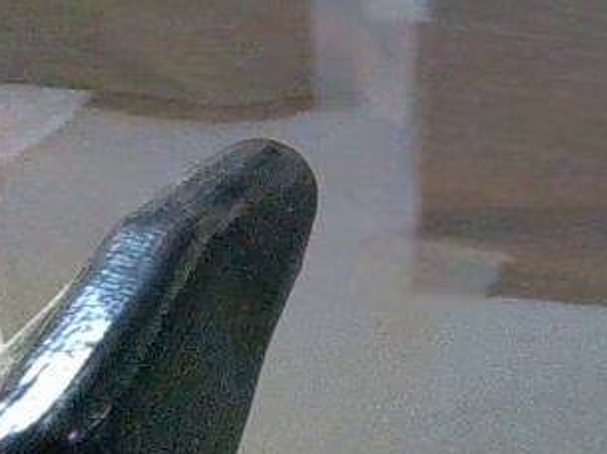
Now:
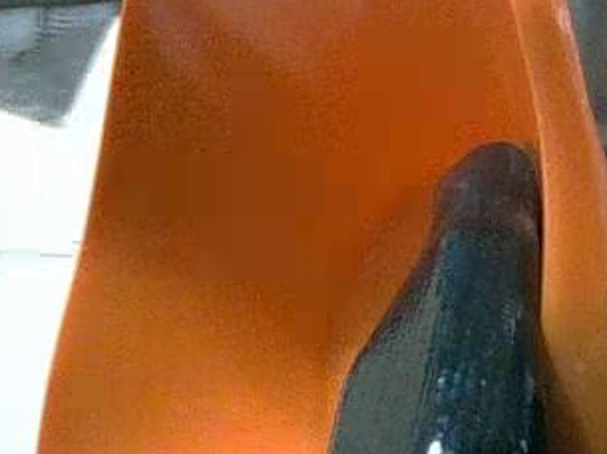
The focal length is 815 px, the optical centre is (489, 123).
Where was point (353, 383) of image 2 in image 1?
on the gripper
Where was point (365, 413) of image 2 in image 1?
on the gripper
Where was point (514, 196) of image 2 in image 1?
on the gripper
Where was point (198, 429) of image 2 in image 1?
out of view
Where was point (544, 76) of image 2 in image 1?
moved
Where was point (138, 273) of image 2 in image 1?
out of view
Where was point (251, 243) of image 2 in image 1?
out of view
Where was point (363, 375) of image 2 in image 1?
on the gripper
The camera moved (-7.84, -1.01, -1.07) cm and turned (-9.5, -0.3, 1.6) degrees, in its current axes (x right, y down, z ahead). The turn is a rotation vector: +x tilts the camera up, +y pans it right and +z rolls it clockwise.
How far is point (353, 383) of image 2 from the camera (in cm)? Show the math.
Match in image 1: it moves with the camera, so can't triangulate
Depth ≈ 6.2 cm
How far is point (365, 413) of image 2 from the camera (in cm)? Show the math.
Match in image 1: it moves with the camera, so can't triangulate
Depth ≈ 5.9 cm
